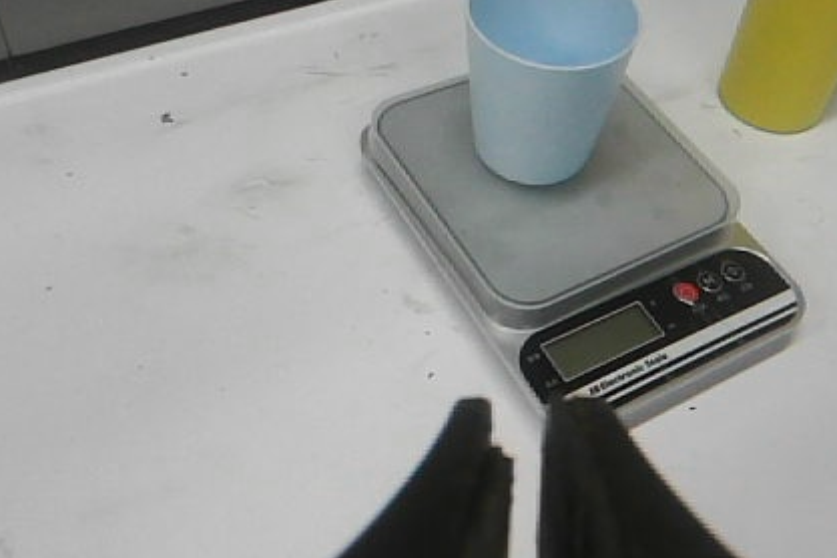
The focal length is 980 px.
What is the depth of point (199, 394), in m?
0.41
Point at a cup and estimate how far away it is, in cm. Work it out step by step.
Pixel: (550, 25)
Edge pixels: (470, 72), (623, 72)
Apparent size = 623 - 470 = 153 px
Real size ≈ 6.4 cm
Depth = focal length × real size / apparent size = 980 × 6.4 / 153 = 41.0 cm
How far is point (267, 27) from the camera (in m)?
0.58
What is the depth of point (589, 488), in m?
0.10
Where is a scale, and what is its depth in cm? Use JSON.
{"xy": [619, 286], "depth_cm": 44.6}
